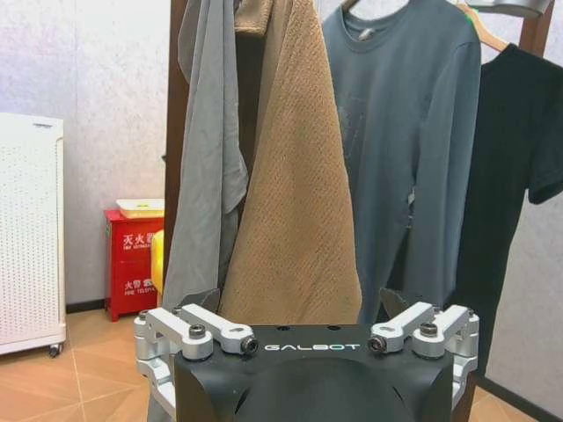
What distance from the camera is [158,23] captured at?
1820 mm

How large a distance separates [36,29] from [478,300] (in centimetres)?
201.0

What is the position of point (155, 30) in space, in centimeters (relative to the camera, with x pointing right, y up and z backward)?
(-67.2, 98.0, -181.8)

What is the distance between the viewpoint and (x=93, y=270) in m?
1.826

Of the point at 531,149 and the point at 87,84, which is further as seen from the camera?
the point at 87,84

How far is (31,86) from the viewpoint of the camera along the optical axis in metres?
1.582

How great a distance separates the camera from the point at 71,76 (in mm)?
1661

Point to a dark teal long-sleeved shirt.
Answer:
(396, 132)

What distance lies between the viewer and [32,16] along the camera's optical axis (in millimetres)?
1536

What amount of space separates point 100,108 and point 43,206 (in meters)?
0.654

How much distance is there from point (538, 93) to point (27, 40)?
6.365 feet

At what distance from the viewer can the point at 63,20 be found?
1.598 m

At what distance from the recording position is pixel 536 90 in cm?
66.9

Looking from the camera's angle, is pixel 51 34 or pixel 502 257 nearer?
pixel 502 257

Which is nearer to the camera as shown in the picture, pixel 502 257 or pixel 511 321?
pixel 502 257

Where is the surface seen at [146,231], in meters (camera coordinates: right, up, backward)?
(-0.661, -0.077, -1.682)

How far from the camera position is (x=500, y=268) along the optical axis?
28.42 inches

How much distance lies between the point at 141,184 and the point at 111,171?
164mm
